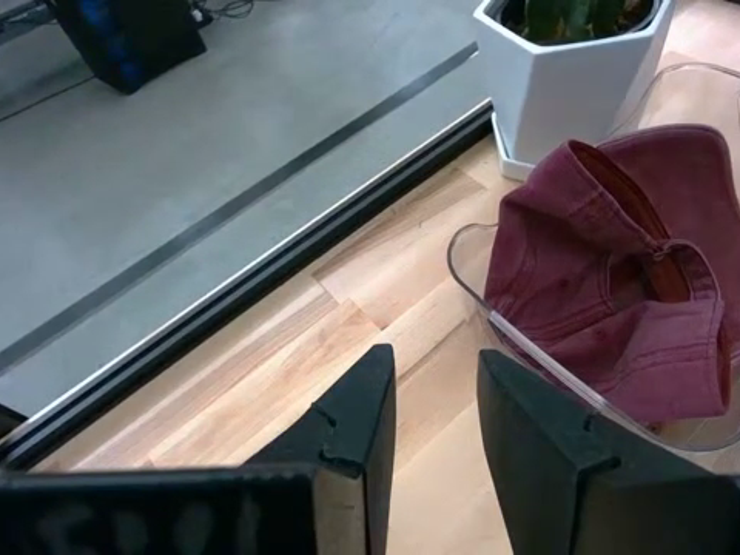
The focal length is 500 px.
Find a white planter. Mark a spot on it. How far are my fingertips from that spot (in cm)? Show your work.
Where the fingertips would meet: pixel (442, 369), depth ≈ 11.0 cm
White planter: pixel (568, 87), depth ≈ 35.3 cm
Forward = object depth - fingertip depth = 35.3 - 11.0 = 24.3 cm
Right of the fingertips ≈ 11.2 cm
Down from the fingertips ≈ -15.8 cm
Total distance = √(forward² + right² + down²) = √(24.3² + 11.2² + (-15.8)²) = 31.1 cm
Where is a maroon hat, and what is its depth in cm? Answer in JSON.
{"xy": [640, 282], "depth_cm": 29.8}
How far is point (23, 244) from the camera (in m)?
2.007
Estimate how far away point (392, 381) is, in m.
0.091
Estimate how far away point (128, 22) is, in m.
2.306
